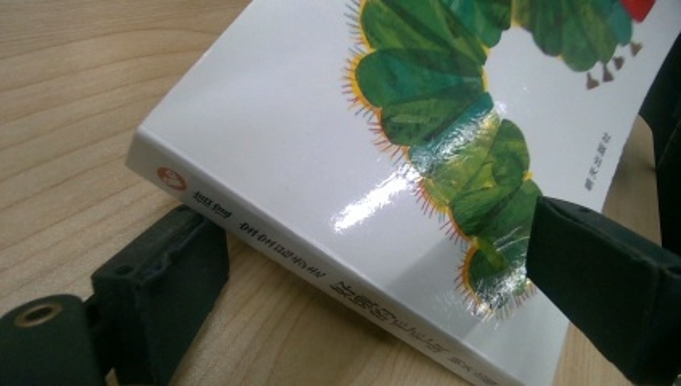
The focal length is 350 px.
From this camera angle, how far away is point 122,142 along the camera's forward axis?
106 mm

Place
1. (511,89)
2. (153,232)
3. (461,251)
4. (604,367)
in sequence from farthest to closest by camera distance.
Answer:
(604,367), (511,89), (461,251), (153,232)

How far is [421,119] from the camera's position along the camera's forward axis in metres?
0.093

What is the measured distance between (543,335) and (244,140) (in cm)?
9.4

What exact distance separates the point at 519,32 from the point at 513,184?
0.181 feet

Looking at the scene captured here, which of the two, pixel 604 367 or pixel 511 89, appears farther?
pixel 604 367

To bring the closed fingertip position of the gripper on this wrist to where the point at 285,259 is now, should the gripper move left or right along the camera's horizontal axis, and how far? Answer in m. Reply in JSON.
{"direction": "left", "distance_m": 0.023}

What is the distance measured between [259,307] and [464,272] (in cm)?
5.7

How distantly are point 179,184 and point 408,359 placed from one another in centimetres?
8.5

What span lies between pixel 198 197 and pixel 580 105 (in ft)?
0.432

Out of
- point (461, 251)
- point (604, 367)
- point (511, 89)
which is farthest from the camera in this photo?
point (604, 367)

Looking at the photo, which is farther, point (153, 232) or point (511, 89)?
point (511, 89)

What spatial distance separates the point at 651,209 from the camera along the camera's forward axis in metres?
0.248

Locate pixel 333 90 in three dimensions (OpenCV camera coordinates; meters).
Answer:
(-0.002, -0.025, 0.084)

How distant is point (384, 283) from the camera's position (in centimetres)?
7.9

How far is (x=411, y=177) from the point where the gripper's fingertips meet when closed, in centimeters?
2.7

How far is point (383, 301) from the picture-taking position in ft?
0.264

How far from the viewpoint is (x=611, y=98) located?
13.5 centimetres

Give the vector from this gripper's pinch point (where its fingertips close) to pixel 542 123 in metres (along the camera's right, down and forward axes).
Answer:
(0.055, -0.029, 0.000)

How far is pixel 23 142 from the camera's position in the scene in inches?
3.71

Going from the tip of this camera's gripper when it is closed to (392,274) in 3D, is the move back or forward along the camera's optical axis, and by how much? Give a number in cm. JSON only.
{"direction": "back", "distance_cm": 3.2}

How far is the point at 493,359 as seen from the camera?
0.085 metres

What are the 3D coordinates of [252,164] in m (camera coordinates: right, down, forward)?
(-0.018, -0.006, 0.074)

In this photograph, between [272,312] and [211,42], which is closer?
[272,312]

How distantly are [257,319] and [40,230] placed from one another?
0.058 meters

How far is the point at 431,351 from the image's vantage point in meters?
0.092

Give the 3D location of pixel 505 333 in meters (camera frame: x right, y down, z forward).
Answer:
(0.043, 0.037, 0.089)
